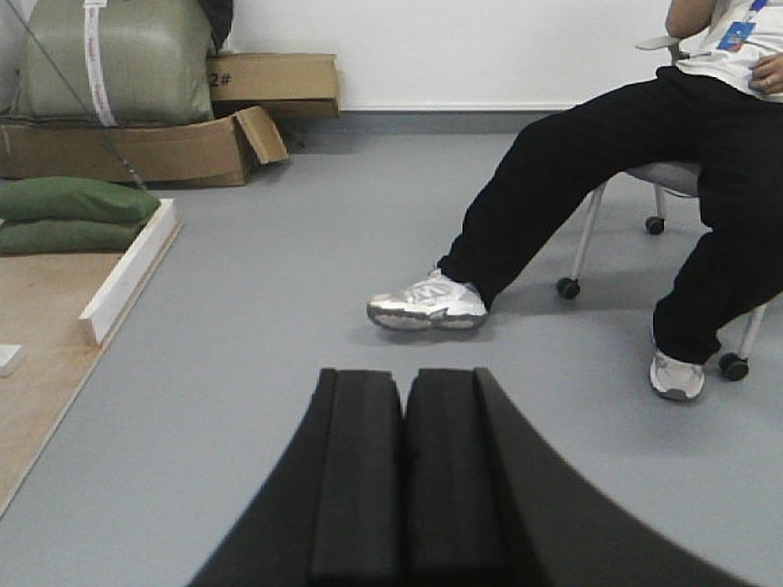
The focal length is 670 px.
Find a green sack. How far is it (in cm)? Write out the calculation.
Position in the image: (42, 198)
Edges: (68, 177), (68, 217)
Span in pixels = 217 - 177 = 40 px
True span ≈ 12.0 cm
Distance from the camera = focal length × true span / span in pixels = 670 × 12.0 / 40 = 201.0 cm
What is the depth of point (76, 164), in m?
2.363
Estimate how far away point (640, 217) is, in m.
2.200
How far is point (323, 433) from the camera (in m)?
0.103
